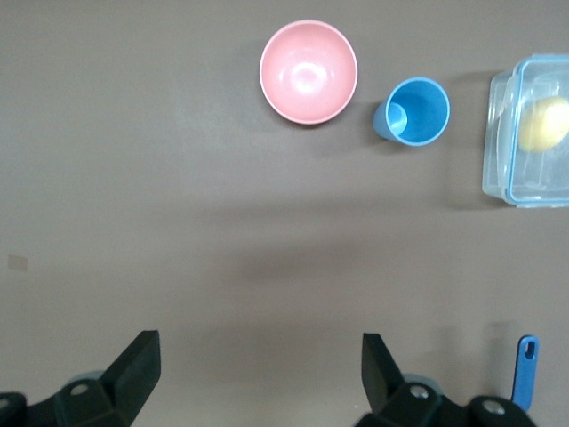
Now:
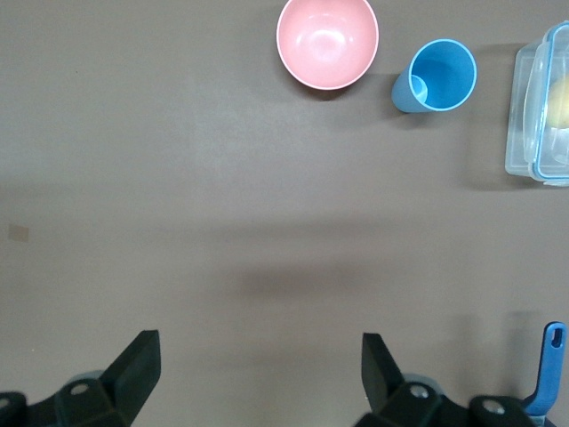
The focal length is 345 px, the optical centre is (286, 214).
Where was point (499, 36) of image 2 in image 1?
[473, 64]
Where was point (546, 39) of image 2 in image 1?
[516, 72]
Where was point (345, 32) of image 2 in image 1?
[326, 65]
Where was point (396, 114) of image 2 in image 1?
[377, 140]
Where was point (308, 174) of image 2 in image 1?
[295, 200]
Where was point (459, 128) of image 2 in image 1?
[437, 152]
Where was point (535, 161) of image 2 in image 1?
[508, 187]
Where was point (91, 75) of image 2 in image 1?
[82, 110]
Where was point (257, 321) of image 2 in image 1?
[249, 339]
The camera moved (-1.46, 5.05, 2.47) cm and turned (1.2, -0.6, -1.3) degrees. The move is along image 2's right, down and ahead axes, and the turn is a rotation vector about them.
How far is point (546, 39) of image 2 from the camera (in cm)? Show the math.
In image 1: (516, 72)
Lens distortion: small
Without the rotation = (516, 72) rotated by (-1.2, 0.6, 1.3) degrees = (522, 85)
Disparity in y = 85 - 39 = 46 px
Pixels from centre = 85 - 214 = -129 px
Depth = (focal length * move down - pixels from centre * move ahead) / disparity = (345 * 5.05 - (-129) * 2.47) / 46 = (1742.25 - (-318.63)) / 46 = 2060.88 / 46 = 44.8 cm
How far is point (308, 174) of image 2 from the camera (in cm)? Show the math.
In image 1: (295, 200)
Lens distortion: small
Without the rotation = (295, 200) rotated by (-1.2, 0.6, 1.3) degrees = (299, 207)
Disparity in y = 207 - 174 = 33 px
Pixels from centre = 207 - 214 = -7 px
Depth = (focal length * move down - pixels from centre * move ahead) / disparity = (345 * 5.05 - (-7) * 2.47) / 33 = (1742.25 - (-17.29)) / 33 = 1759.54 / 33 = 53.3 cm
